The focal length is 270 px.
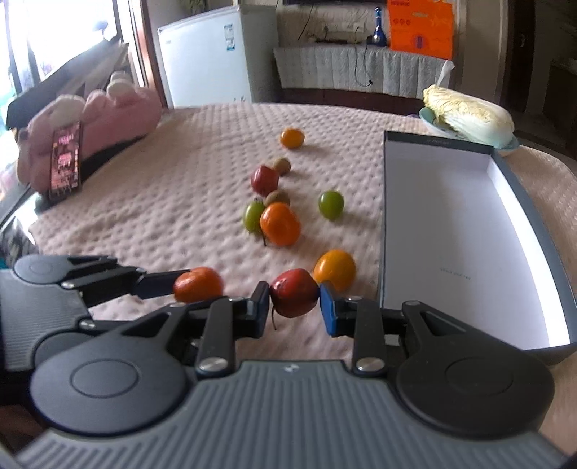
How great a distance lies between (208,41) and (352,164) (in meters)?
1.810

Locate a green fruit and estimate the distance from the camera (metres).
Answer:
(253, 217), 0.259 metres

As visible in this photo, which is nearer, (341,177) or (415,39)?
(341,177)

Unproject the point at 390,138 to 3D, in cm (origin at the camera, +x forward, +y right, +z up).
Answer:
(34.2, 13.5, 11.7)

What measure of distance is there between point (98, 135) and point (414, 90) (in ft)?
5.537

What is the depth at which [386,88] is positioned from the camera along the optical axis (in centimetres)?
151.0

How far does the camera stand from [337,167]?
353 millimetres

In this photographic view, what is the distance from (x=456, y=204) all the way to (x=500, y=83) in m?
2.015

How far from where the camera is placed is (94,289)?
0.134 metres

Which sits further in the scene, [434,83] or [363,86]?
[363,86]

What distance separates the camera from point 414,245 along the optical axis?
0.233m

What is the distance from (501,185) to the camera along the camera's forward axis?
273 mm

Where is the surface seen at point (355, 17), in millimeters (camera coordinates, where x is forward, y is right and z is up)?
(1569, 482, 1568)

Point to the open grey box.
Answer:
(541, 231)

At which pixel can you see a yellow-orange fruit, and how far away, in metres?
[334, 269], 0.197 metres

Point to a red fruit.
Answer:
(294, 292)

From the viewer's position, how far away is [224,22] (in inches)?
54.61

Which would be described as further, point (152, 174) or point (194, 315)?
point (152, 174)

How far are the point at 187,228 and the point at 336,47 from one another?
5.550ft

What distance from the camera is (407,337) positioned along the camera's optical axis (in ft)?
0.249

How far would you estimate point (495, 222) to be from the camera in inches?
9.63
